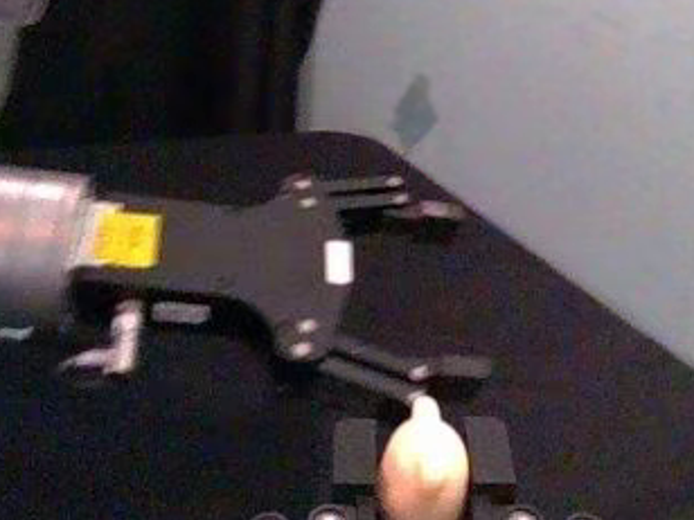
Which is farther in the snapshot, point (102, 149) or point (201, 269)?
point (102, 149)

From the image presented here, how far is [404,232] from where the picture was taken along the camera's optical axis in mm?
371

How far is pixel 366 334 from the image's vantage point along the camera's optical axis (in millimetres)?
551

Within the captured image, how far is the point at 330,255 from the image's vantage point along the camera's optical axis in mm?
333

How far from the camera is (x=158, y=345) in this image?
0.513m

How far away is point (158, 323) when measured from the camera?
322 mm

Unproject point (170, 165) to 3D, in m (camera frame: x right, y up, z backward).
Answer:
(-0.149, 0.081, -0.752)

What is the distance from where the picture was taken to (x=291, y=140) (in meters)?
0.832

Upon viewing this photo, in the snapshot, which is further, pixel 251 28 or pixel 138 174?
pixel 251 28

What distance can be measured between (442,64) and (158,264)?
488 millimetres

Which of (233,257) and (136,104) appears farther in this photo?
(136,104)

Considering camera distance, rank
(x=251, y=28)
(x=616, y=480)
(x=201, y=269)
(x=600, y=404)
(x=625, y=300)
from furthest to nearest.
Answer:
(x=251, y=28) > (x=625, y=300) > (x=600, y=404) > (x=616, y=480) > (x=201, y=269)

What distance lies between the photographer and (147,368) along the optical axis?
1.622 feet

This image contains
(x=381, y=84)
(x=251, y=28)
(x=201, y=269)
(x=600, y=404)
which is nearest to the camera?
(x=201, y=269)

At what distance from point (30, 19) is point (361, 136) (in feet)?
2.161

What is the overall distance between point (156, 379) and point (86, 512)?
0.329 feet

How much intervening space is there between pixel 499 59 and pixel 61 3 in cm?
44.3

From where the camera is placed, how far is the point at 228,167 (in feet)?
2.504

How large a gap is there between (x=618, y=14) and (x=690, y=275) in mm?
174

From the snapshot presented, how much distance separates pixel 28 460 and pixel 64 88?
55.8 centimetres

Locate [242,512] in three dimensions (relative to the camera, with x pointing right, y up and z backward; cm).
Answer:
(-4.6, -11.0, -40.7)

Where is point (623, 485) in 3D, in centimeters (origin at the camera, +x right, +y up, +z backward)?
(13.7, -11.1, -44.7)

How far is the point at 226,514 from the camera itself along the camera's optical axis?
1.327 ft
